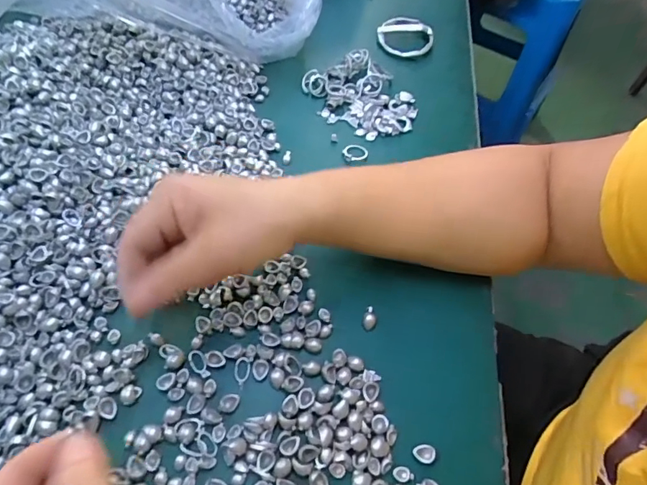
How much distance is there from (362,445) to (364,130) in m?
0.267

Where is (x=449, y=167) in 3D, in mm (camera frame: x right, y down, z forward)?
(85, -51, 311)

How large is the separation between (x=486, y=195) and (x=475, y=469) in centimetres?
16.7

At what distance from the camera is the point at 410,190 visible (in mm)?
292

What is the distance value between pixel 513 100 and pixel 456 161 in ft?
3.209

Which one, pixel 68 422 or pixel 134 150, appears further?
pixel 134 150

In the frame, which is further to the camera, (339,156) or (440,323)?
(339,156)

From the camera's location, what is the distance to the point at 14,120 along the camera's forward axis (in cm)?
33.9

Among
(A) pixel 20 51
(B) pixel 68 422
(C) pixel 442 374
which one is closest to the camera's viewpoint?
(B) pixel 68 422

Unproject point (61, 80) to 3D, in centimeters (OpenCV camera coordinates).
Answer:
(-22.4, -13.8, 37.9)

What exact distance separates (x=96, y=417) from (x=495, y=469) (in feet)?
0.782

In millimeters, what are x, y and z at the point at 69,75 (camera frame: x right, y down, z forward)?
(-220, -145, 386)

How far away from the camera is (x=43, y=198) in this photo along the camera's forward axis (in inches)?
12.55

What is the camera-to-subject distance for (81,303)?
0.299 m

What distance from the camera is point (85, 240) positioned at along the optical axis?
0.322 metres

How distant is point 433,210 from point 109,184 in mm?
244

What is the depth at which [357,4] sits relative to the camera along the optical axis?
51.5cm

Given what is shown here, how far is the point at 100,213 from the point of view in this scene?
33.2 centimetres

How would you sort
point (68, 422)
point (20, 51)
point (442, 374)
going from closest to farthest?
1. point (68, 422)
2. point (442, 374)
3. point (20, 51)

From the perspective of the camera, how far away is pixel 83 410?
264mm

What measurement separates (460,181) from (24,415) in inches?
11.83

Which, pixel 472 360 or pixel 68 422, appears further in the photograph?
pixel 472 360

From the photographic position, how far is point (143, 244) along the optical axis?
0.801 ft
